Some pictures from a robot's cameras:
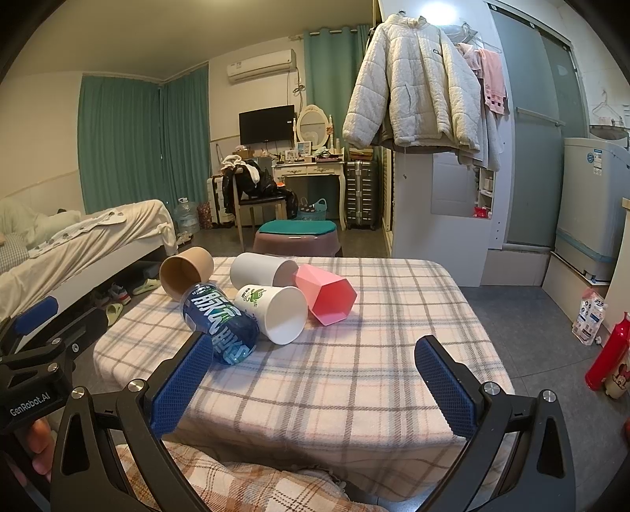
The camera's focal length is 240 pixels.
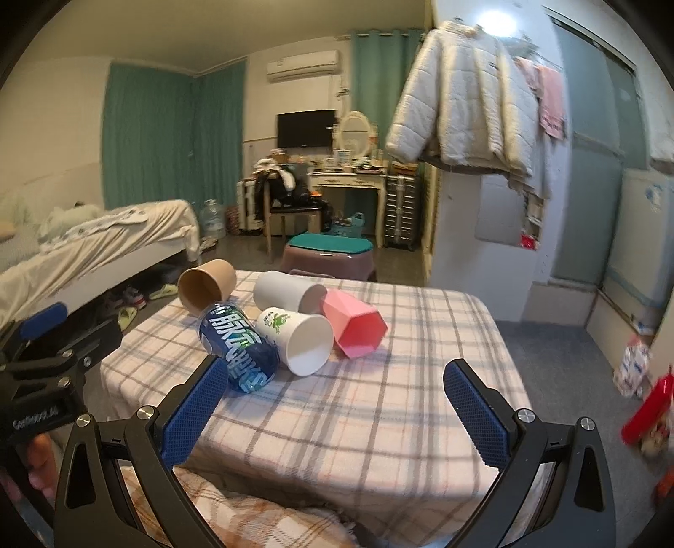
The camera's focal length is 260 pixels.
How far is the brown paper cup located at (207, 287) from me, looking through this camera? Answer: 0.45 meters.
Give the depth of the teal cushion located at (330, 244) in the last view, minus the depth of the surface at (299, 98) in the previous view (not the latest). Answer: -1.46 meters.
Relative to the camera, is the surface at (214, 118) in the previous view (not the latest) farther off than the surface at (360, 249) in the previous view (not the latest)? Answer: Yes.
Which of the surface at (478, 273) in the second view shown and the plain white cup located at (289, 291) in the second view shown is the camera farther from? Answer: The surface at (478, 273) in the second view shown.
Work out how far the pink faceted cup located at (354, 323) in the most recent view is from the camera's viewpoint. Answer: 0.30 meters.
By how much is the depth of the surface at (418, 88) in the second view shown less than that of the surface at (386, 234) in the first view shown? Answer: 1.28 meters.
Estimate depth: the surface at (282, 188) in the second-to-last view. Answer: 1.96 meters.
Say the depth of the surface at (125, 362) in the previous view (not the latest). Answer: 0.24 meters.
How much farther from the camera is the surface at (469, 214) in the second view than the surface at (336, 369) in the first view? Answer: 0.87 meters.
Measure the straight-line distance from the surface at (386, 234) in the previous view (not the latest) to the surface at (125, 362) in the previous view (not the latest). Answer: 2.08 meters.
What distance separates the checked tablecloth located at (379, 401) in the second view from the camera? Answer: 0.25 meters.
